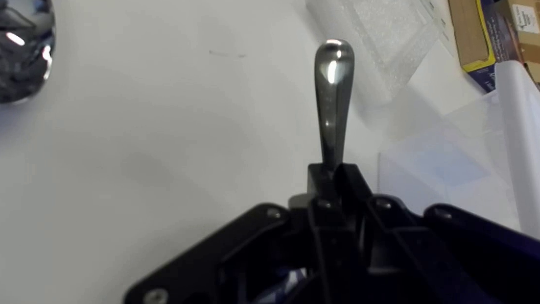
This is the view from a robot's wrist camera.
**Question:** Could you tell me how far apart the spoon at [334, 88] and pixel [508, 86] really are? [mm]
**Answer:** 157 millimeters

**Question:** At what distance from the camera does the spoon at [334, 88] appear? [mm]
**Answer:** Close to 174 millimeters.

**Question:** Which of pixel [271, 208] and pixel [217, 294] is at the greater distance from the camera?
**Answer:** Farther: pixel [271, 208]

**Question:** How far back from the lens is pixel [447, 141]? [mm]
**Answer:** 318 millimeters from the camera.

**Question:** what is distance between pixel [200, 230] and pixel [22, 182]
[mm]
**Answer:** Around 85 millimeters, point to point.

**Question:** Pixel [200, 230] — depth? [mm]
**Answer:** I'd estimate 193 millimeters.

